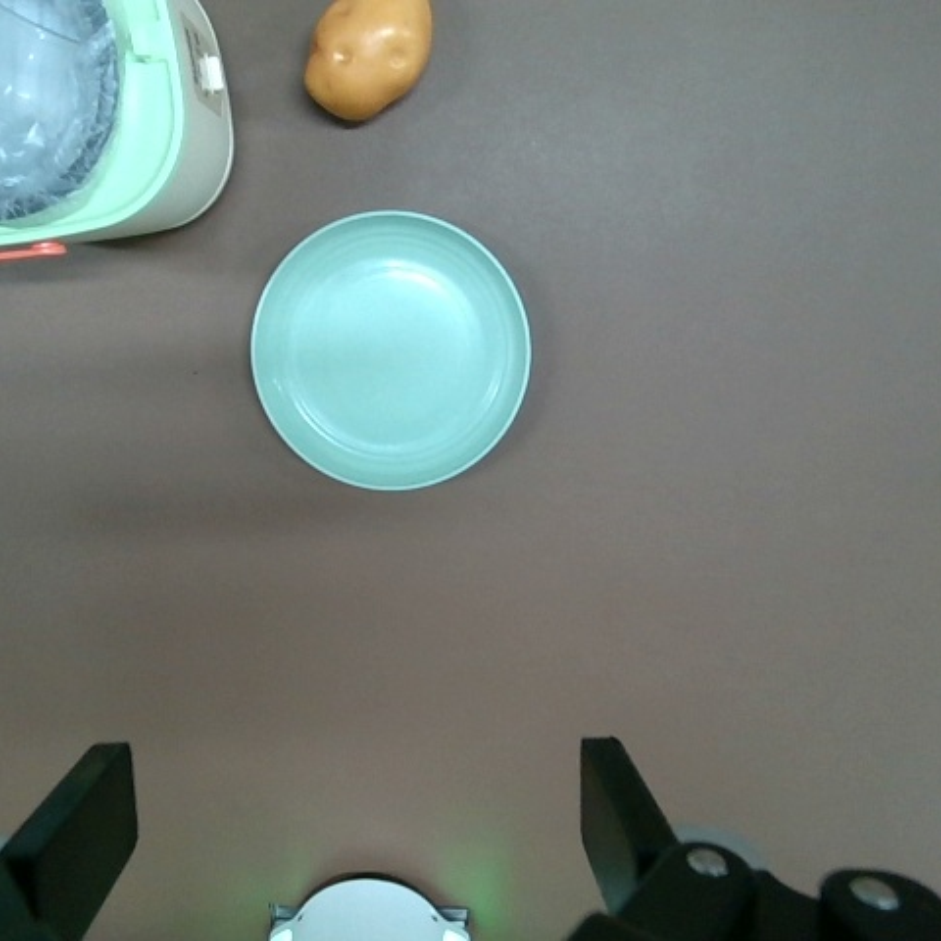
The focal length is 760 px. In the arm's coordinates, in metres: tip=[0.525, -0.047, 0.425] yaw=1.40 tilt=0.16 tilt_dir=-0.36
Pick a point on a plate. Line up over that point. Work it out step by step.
Plate: pixel (389, 334)
Spot straight below the gripper: (418, 381)
Gap right in the image ≈ -0.021 m
Gap up in the image ≈ 0.036 m
Image right, in the arm's axes = (cos(yaw), sin(yaw)) = (cos(1.40), sin(1.40)) = (0.170, 0.985)
Image up, in the arm's axes = (-sin(yaw), cos(yaw)) = (-0.985, 0.170)
Move = gap right × image right + gap up × image up = -0.021 × (0.170, 0.985) + 0.036 × (-0.985, 0.170) = (-0.039, -0.015) m
Target = tip + move = (0.525, -0.047) + (-0.039, -0.015) = (0.486, -0.062) m
Distance to move = √((-0.039)² + (-0.015)²) = 0.042 m
Lined up already (within 0.02 m)? 0.042 ≥ 0.02, so no
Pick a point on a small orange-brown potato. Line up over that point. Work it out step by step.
Small orange-brown potato: pixel (371, 44)
Spot straight below the gripper: (418, 381)
Gap right in the image ≈ -0.023 m
Gap up in the image ≈ 0.214 m
Image right, in the arm's axes = (cos(yaw), sin(yaw)) = (cos(1.40), sin(1.40)) = (0.170, 0.985)
Image up, in the arm's axes = (-sin(yaw), cos(yaw)) = (-0.985, 0.170)
Move = gap right × image right + gap up × image up = -0.023 × (0.170, 0.985) + 0.214 × (-0.985, 0.170) = (-0.215, 0.014) m
Target = tip + move = (0.525, -0.047) + (-0.215, 0.014) = (0.310, -0.033) m
Distance to move = √((-0.215)² + 0.014²) = 0.215 m
Lined up already (within 0.02 m)? 0.215 ≥ 0.02, so no
